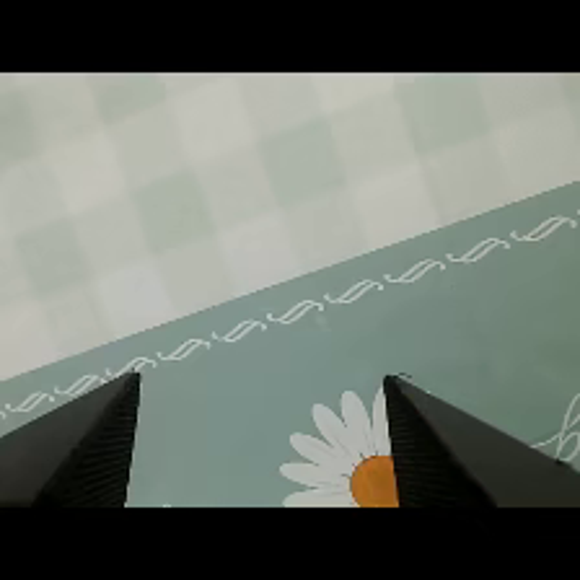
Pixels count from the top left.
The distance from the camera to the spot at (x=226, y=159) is 34.5 cm.
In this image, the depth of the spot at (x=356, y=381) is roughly 35.5 cm.
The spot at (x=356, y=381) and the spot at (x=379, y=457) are 4.6 cm apart.
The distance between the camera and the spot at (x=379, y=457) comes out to 35.9 cm.
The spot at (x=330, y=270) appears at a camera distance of 34.8 cm.
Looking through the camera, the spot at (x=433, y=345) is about 34.6 cm away.
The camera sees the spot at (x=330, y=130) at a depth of 33.6 cm.
